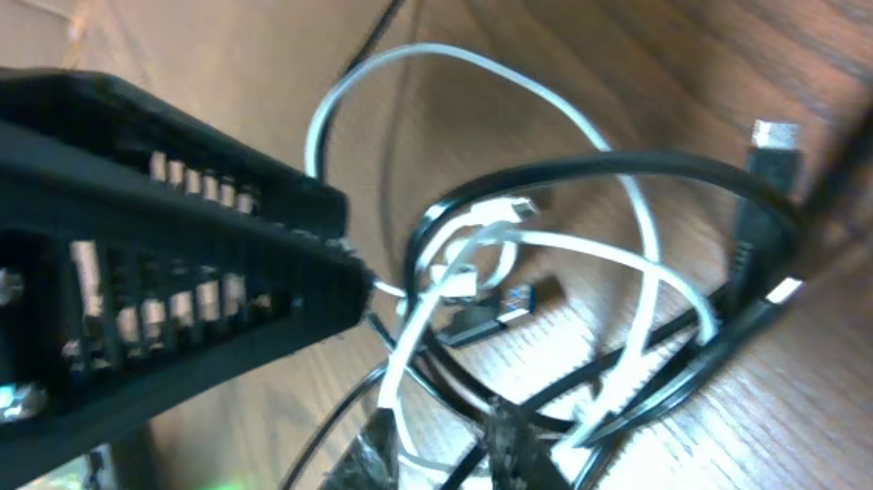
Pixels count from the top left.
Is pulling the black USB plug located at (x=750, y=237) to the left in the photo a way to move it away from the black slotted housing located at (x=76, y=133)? No.
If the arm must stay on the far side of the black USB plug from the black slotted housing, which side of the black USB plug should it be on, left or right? Right.
